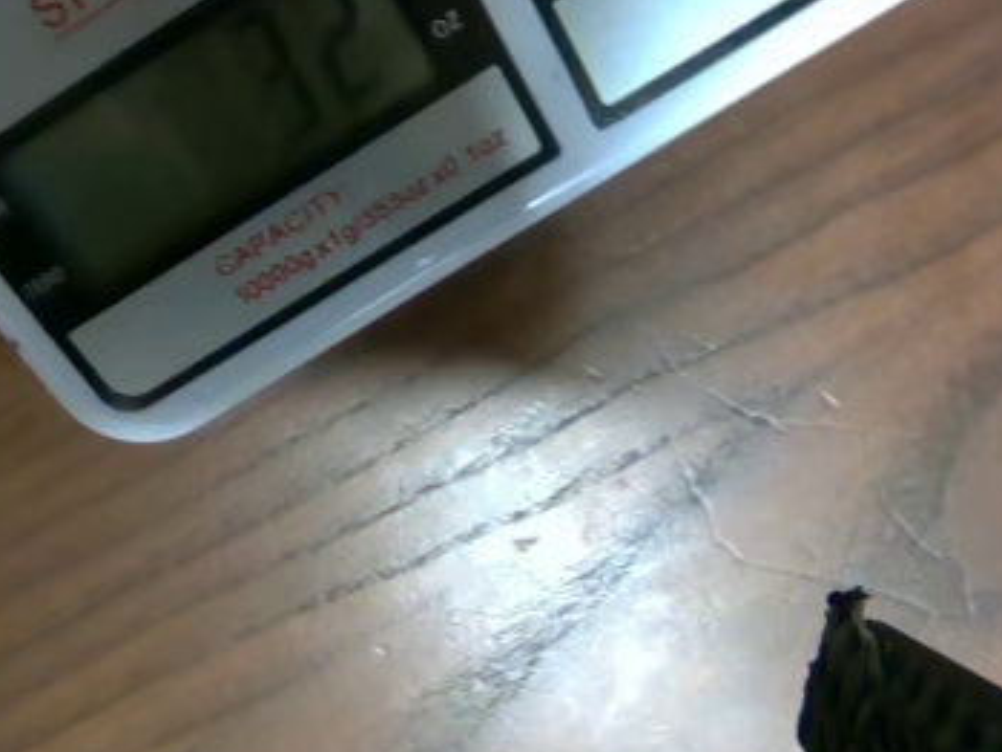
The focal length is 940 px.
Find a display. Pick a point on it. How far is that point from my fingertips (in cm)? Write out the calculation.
Where the fingertips would meet: pixel (372, 672), depth ≈ 9.5 cm
Display: pixel (182, 150), depth ≈ 11.5 cm
Forward = object depth - fingertip depth = 11.5 - 9.5 = 2.0 cm
Right of the fingertips ≈ -2.4 cm
Down from the fingertips ≈ -5.7 cm
Total distance = √(forward² + right² + down²) = √(2.0² + (-2.4)² + (-5.7)²) = 6.5 cm
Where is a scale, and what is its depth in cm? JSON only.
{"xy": [219, 64], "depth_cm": 11.2}
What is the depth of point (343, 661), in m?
0.155
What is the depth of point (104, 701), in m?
0.155
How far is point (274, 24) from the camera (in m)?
0.111
